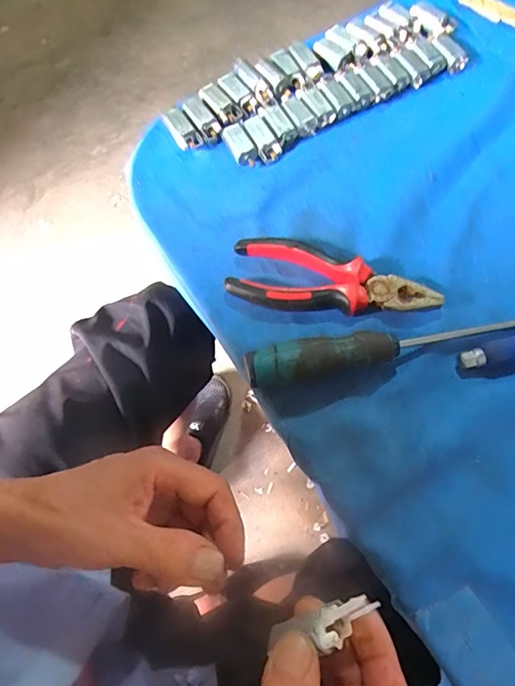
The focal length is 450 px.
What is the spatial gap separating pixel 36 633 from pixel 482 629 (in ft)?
0.931

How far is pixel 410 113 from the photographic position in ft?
1.347

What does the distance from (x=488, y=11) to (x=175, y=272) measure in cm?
41.9

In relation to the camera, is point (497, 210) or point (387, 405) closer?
point (387, 405)

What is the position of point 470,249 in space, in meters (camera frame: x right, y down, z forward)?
(0.169, -0.074, 0.360)

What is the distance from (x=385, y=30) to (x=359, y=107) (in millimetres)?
95

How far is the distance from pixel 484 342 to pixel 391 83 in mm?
257

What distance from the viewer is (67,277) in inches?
49.55

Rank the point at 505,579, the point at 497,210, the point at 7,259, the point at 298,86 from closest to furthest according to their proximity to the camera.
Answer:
the point at 505,579 < the point at 497,210 < the point at 298,86 < the point at 7,259

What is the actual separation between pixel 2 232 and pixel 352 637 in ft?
4.071

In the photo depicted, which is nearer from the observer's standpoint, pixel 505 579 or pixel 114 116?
pixel 505 579

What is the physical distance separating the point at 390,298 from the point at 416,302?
0.019 m

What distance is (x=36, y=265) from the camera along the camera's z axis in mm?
1224

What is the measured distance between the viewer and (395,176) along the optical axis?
0.383 metres

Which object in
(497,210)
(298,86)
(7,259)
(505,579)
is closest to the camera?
(505,579)

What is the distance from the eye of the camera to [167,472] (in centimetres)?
27.3

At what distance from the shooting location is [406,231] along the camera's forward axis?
14.41 inches

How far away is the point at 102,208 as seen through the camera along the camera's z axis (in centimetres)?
116.2

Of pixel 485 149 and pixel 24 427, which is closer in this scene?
pixel 485 149

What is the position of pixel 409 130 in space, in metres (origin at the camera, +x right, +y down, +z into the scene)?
(0.136, -0.189, 0.405)

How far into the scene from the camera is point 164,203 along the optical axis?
38.3cm

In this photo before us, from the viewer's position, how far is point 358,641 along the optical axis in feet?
0.751

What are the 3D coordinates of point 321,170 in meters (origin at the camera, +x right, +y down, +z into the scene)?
(0.055, -0.149, 0.394)
